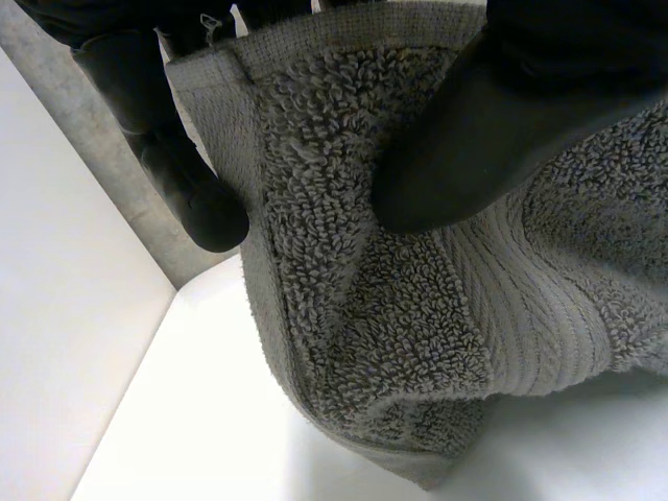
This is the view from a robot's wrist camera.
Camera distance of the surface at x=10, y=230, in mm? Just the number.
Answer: 410
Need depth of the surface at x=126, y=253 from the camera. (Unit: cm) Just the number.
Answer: 60.3
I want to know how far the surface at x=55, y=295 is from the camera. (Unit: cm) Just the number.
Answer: 42.1
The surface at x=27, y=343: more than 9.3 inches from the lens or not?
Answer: yep
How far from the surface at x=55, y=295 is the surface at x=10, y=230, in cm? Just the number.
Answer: 7.8
